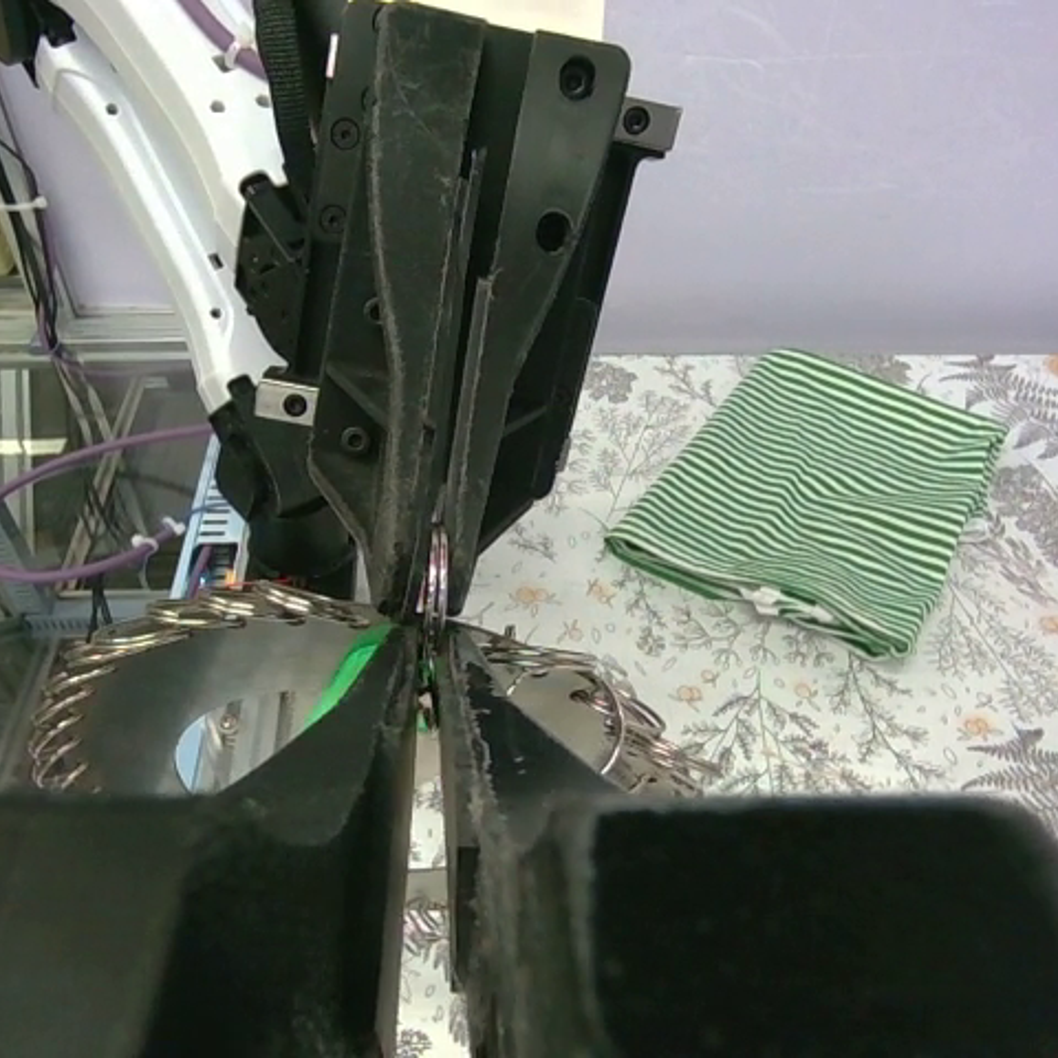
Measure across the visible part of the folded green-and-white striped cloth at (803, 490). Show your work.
Real size ≈ 18.7 cm
Endpoints: (685, 447), (956, 546)
Size in the image = √((956 - 685)² + (546 - 447)²) = 289 px
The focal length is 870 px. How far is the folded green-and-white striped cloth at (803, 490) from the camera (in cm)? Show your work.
Distance from the camera = focal length × real size / size in the image = 870 × 18.7 / 289 = 56.3 cm
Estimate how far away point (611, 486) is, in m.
0.62
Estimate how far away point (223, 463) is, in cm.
48.4
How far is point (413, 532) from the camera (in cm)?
14.7
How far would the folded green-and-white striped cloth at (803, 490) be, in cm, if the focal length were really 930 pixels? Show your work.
Distance from the camera = focal length × real size / size in the image = 930 × 18.7 / 289 = 60.2 cm
